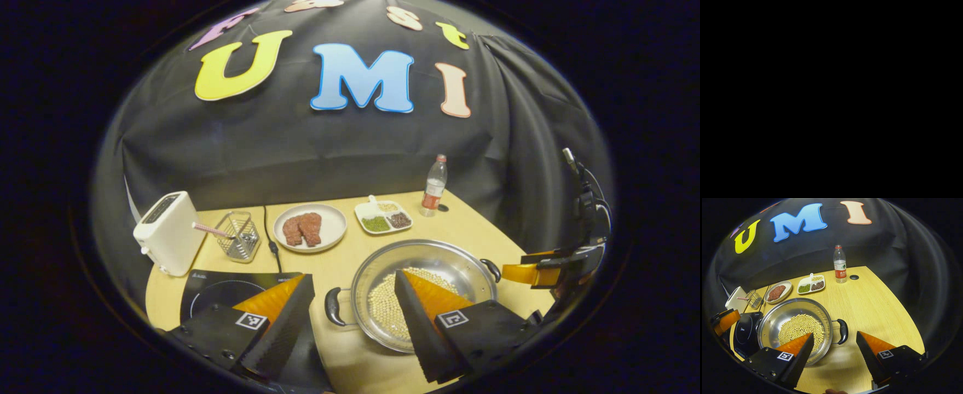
Figure out the depth difference between the round plate at (778, 292) and the closer steel pot at (794, 325)
(Unit: m)
0.16 m
Estimate how far from the lens the surface at (875, 347) is. (Unit: m)
0.08 m
Which is closest to the camera between the surface at (888, 260) and the pale wood-grain tabletop at (876, 307)?
the pale wood-grain tabletop at (876, 307)
what's the real distance the steel pot at (794, 325) to the round plate at (778, 292)
(Unit: m)
0.29 m
Does the surface at (893, 272) lie farther from the camera than the surface at (881, 299)? (yes/no)
yes
Seen from the camera, which is farther off, the surface at (831, 304) or the surface at (888, 316)?
the surface at (831, 304)
How far back from the lens is the surface at (867, 306)? (Unit: m)
0.32 m
